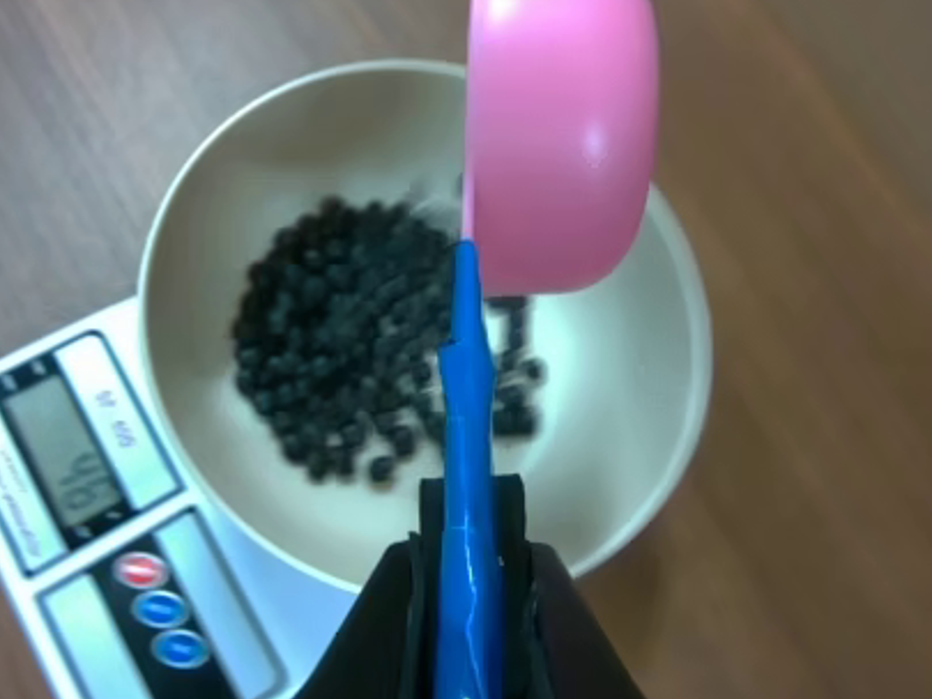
**In terms of distance to the camera, which is greater: the pink scoop located at (562, 31) or the white scale located at (178, 624)?**
the white scale

**Give me the longest visible dimension of the display located at (65, 456).**
5.0 cm

**For my lab report, what is the width of the display located at (65, 456)?**
1.9 cm

